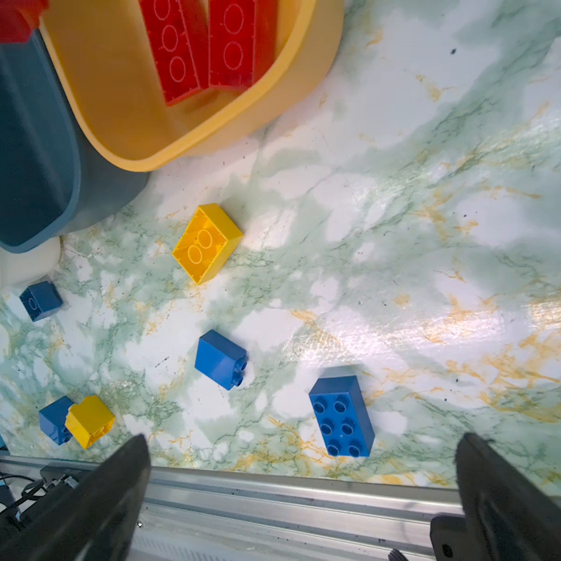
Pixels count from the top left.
To approach the yellow brick seen at column 212, row 236 from the side away from the small blue studded plastic brick seen at column 337, row 398, do I come in from the right or left, in the camera view? Left
To slide the yellow brick seen at column 212, row 236 toward the small blue studded plastic brick seen at column 337, row 398, which way should I push it, right or left, from the camera's view? Right
